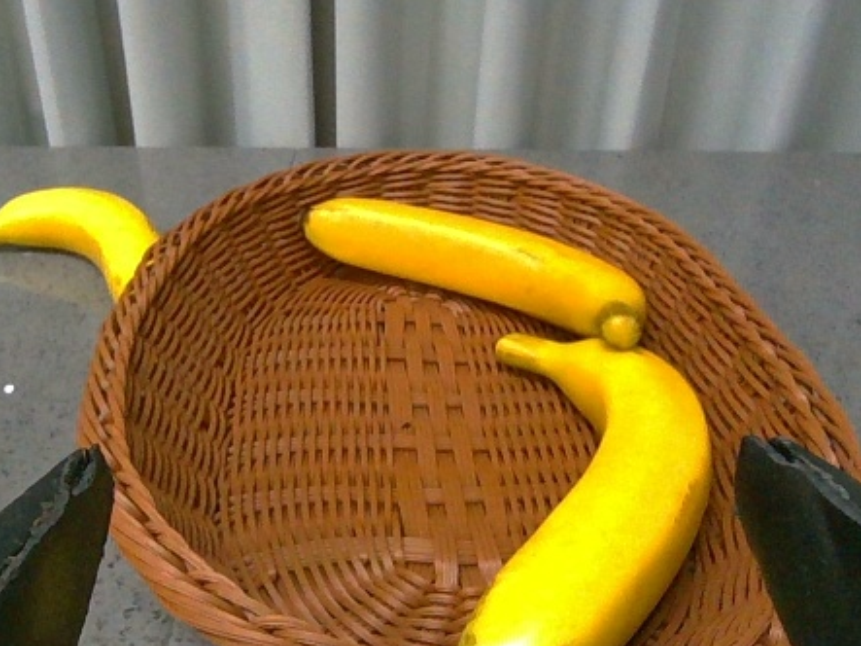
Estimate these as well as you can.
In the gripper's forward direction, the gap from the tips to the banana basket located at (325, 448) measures 6.5 in.
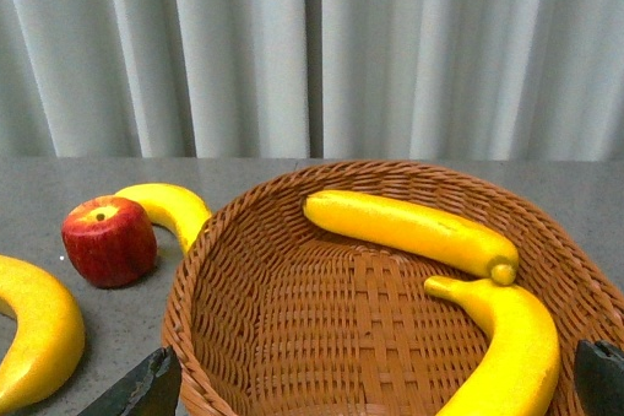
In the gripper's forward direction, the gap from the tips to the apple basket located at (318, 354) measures 6.3 in.
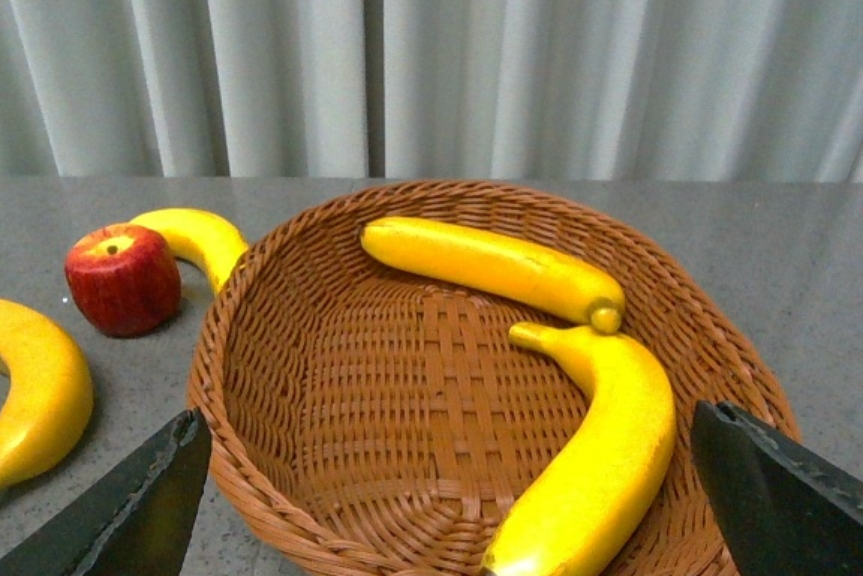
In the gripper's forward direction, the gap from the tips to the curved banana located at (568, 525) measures 2.5 in.
